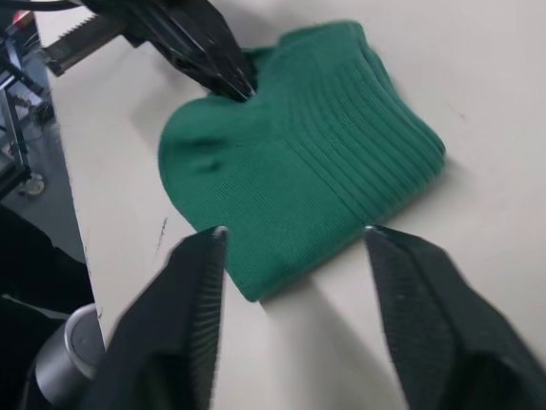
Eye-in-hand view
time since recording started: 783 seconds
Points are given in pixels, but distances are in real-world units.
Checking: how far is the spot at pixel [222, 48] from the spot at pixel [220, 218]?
~8.2 centimeters
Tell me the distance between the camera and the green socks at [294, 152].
About 14.9 centimeters from the camera.
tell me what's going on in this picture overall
a folded piece of green ribbed knit fabric is lying on a white tabletop, with a black gripper touching it from the upper left. two dark gripper fingers reach in from the bottom of the view. off the table's edge on the left there's a darker area with a wheeled frame and a silvery cylinder.
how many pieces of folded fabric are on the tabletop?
there's one piece of folded fabric on the tabletop.
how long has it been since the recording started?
it's been 783 seconds since the recording started.
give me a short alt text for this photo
a black robot gripper touches a folded green knit item on a white table.
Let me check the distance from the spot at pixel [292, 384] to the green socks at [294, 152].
About 8.4 centimeters, straight-line.
